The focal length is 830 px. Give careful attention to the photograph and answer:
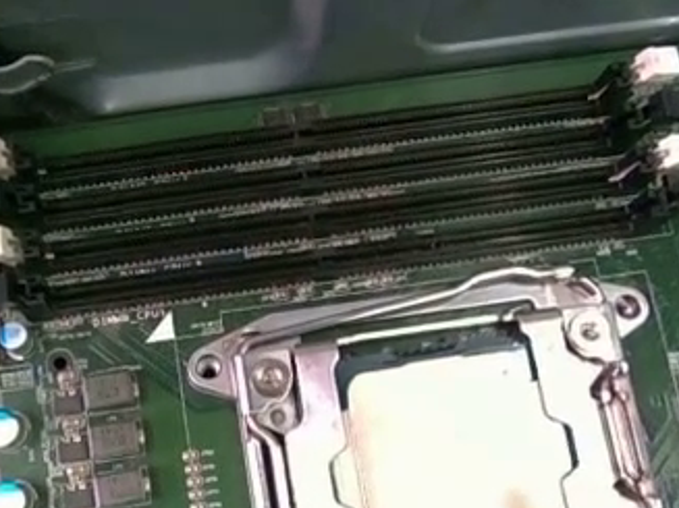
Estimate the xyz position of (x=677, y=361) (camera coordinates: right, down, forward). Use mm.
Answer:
(74, 24, 192)

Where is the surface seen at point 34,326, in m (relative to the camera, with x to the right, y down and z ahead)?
(-0.067, 0.016, 0.174)

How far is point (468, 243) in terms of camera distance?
0.192m

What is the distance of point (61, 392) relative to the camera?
171mm

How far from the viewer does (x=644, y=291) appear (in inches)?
7.72

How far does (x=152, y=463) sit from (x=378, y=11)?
10.7 cm

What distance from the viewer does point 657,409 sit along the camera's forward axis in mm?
188

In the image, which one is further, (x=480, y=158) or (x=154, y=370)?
(x=480, y=158)

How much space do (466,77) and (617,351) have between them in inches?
2.83

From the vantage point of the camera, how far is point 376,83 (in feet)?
0.663

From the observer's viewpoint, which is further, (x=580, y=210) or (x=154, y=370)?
(x=580, y=210)

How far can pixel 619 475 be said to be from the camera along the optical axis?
17.7 cm

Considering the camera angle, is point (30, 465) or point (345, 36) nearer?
point (30, 465)

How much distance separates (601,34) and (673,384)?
0.270 feet

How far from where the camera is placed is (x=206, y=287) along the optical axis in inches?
7.14

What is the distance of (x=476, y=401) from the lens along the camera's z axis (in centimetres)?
17.5

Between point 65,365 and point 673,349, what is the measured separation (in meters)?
0.134

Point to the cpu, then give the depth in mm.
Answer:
[462,459], 171 mm
